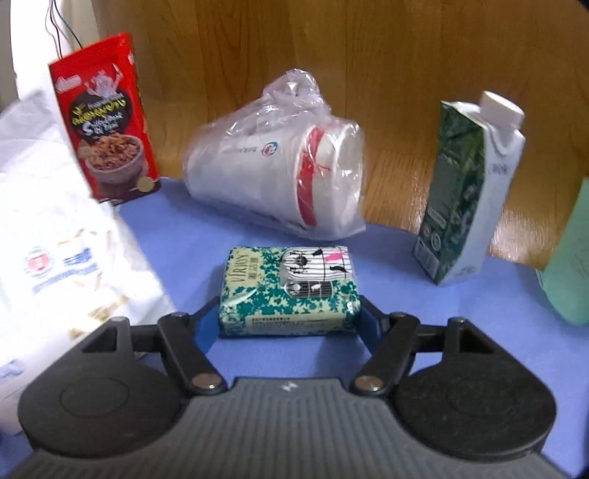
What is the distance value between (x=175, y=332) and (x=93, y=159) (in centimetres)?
23.6

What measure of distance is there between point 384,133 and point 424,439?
0.247 m

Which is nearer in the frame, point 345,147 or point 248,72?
point 345,147

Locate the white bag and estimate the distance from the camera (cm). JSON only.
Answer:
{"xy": [55, 240], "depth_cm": 9.5}

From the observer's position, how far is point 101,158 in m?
0.225

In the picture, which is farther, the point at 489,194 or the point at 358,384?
the point at 489,194

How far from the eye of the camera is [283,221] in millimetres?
203

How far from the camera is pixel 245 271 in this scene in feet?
0.447

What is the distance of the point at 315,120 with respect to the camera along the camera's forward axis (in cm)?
20.5

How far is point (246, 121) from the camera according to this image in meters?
0.222

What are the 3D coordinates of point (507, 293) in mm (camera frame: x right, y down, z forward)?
(176, 47, 162)

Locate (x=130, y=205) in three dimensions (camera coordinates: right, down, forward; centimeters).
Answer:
(-16.5, -3.1, 26.4)

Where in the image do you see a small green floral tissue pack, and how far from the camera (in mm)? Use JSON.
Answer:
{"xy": [291, 291], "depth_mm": 128}

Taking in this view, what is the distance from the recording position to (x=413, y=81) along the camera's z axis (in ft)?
0.639

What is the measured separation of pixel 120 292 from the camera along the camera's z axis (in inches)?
4.23

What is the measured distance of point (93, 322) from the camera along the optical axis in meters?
0.093

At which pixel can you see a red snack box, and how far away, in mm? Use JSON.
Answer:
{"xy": [107, 122], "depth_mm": 207}

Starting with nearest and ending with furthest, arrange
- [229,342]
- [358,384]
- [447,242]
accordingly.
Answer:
[358,384] → [229,342] → [447,242]

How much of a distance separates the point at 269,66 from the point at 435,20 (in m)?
0.171

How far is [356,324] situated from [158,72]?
0.380 m
